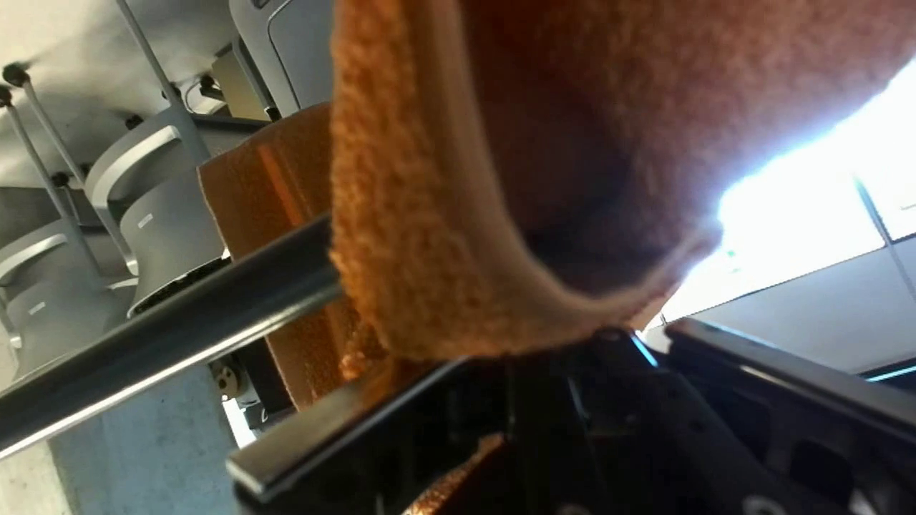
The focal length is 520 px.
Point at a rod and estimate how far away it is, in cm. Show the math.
Pixel: (281, 283)
Opposite edges: (149, 310), (181, 370)
Span in pixels = √((181 − 149)² + (370 − 310)²) = 68 px
True span ≈ 1.9 cm
Depth = focal length × true span ÷ span in pixels = 520 × 1.9 ÷ 68 = 14.5 cm
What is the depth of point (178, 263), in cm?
122.5
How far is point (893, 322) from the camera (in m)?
4.187
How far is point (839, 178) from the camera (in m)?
4.235
